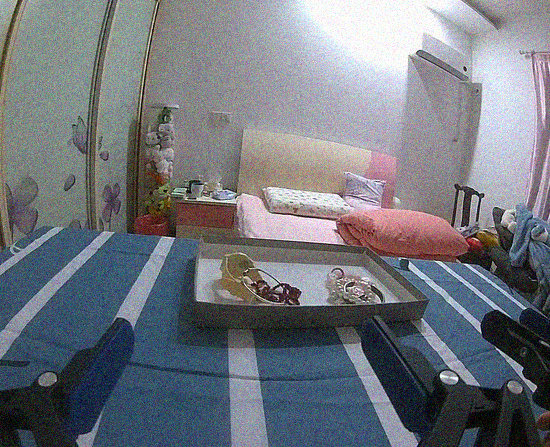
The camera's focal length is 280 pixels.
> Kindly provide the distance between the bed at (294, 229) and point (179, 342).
Roughly 146.0 centimetres in a straight line.
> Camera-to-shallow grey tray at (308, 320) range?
30.7 centimetres or so.
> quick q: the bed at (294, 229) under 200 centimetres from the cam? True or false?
True.
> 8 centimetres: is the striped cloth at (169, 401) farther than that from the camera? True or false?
True.
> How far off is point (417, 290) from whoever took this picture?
I'd say 38.0 centimetres.
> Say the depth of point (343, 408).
I'd say 20.1 centimetres.
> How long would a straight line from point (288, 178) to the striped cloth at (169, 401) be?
Roughly 224.3 centimetres.
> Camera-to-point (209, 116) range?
Somewhere near 215.6 centimetres.
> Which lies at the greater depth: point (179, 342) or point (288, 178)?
That's point (288, 178).
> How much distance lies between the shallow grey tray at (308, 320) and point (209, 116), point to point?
About 218.3 centimetres, straight-line.
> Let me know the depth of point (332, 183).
241.7 centimetres or so.
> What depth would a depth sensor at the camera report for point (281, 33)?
Somewhere near 203.7 centimetres.
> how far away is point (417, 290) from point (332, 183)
About 210.8 centimetres.
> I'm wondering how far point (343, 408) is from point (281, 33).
Best guess: 261.0 centimetres.
